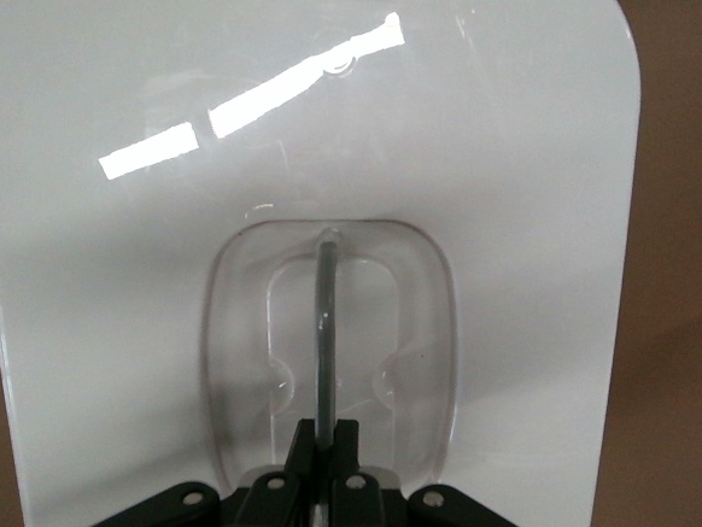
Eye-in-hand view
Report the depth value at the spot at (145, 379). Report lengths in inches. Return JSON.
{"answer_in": 7.9}
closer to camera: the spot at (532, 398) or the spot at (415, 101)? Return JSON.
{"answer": "spot at (415, 101)"}
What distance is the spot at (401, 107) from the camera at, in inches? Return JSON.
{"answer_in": 7.4}
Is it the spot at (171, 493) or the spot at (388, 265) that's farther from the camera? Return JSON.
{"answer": "spot at (388, 265)"}
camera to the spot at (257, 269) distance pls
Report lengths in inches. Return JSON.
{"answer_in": 7.9}
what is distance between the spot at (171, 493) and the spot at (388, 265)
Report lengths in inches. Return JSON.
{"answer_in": 4.9}
